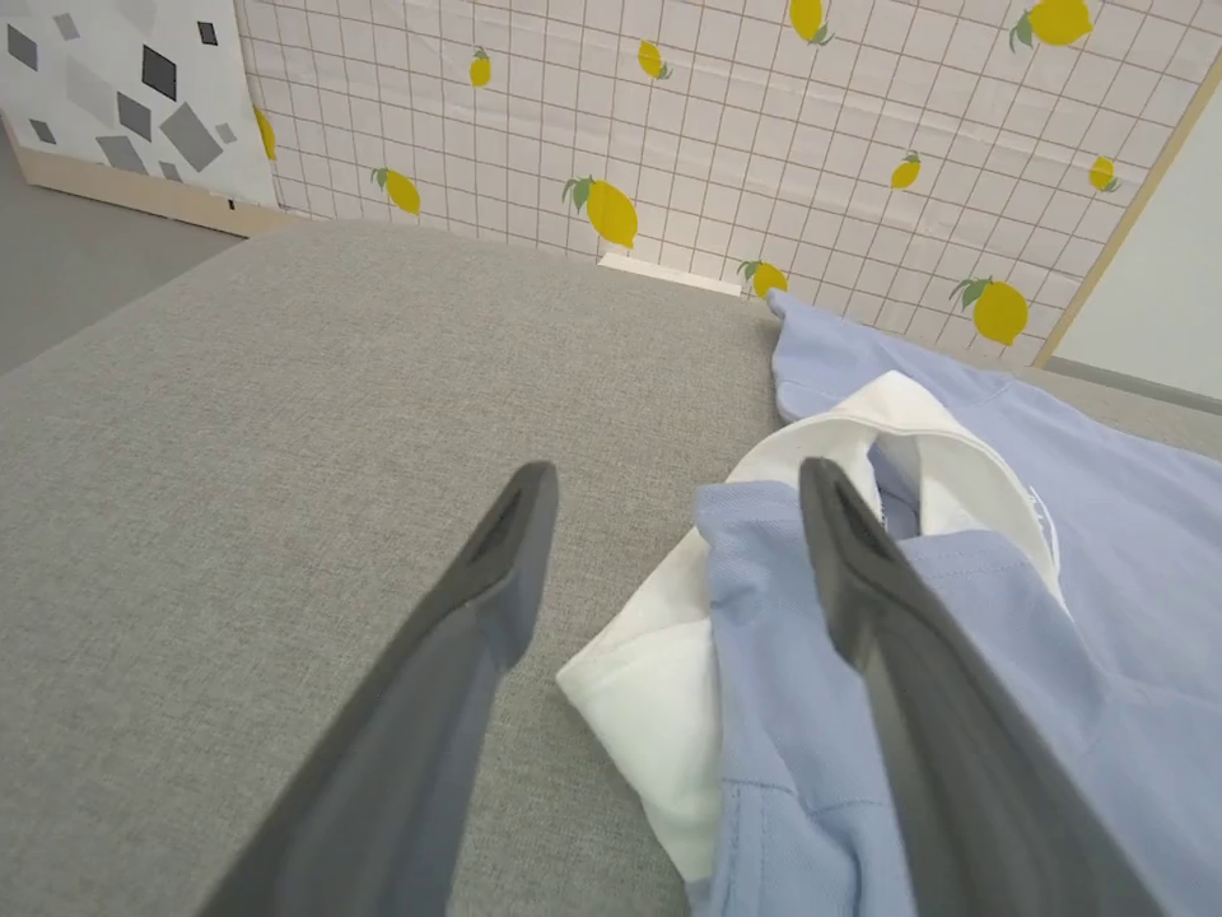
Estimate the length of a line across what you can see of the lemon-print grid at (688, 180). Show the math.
True size: about 126.7 cm
Endpoints: (278, 180), (1142, 180)
Size in the image = 1142 - 278 = 864 px
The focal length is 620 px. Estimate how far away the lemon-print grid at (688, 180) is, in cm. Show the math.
Depth = focal length * true size / size in the image = 620 * 126.7 / 864 = 90.9 cm
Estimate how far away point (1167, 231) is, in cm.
94.8
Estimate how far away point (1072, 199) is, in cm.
79.7
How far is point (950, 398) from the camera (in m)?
0.37
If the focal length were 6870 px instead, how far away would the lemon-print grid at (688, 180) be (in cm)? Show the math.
Depth = focal length * true size / size in the image = 6870 * 126.7 / 864 = 1007.4 cm
